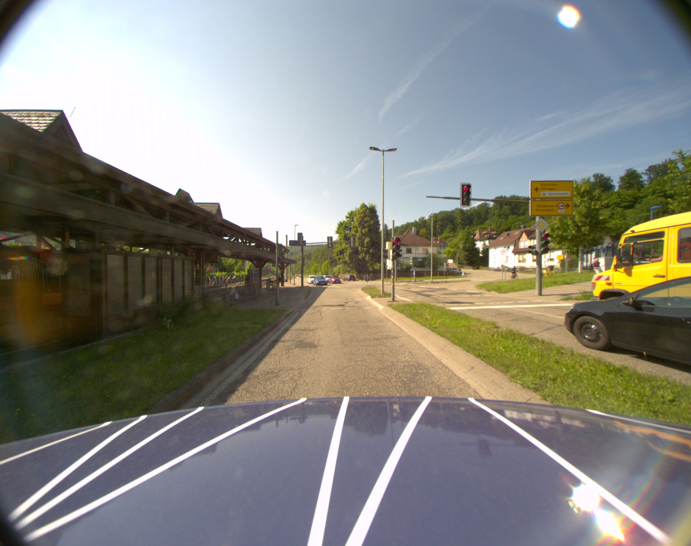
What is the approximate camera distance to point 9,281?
10999 millimetres

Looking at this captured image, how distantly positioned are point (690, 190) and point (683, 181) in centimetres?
132

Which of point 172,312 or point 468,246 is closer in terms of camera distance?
point 172,312

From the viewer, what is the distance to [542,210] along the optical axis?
13210 mm

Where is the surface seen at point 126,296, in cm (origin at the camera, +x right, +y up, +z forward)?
(-594, -56, 655)

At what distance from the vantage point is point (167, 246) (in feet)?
29.8

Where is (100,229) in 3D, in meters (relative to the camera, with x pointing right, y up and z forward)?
(-5.33, 0.99, 5.25)

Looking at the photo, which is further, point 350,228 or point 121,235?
point 350,228

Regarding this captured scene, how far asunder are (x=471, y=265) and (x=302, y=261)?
6711 centimetres

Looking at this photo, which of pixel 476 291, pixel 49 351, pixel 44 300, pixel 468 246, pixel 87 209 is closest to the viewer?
pixel 87 209

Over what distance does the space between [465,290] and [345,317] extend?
1444 centimetres

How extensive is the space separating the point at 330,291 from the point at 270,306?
407 inches

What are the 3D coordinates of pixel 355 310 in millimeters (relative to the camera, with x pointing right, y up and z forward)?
(398, -1594, 11141)

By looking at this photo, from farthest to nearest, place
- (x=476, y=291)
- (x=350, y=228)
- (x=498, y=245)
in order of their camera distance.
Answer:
1. (x=498, y=245)
2. (x=350, y=228)
3. (x=476, y=291)

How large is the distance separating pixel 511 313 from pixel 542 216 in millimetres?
7669

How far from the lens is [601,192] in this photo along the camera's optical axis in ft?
69.3

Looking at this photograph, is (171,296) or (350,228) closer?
(171,296)

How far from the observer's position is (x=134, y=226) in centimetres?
613

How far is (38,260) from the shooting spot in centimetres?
1204

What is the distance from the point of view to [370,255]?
51506mm

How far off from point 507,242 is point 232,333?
69.0 metres

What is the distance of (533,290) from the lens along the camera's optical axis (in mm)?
16094

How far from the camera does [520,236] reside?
55968 millimetres
